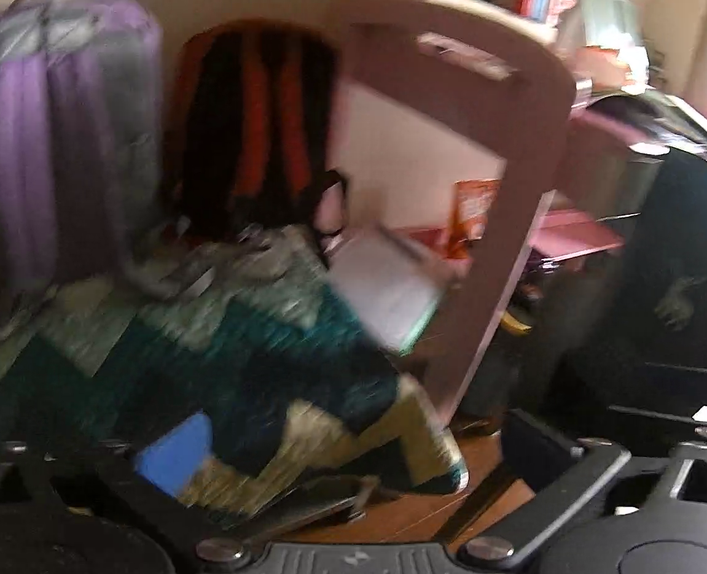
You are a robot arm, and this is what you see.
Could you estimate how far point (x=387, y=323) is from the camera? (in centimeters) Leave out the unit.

79.6

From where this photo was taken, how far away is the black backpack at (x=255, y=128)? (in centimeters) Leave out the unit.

65.8

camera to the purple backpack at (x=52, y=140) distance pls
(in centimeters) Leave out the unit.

39.7

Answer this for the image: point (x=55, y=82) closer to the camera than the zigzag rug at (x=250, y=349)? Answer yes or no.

Yes.

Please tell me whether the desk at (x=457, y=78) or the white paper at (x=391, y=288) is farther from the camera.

white paper

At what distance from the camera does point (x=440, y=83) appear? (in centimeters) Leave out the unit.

55.7

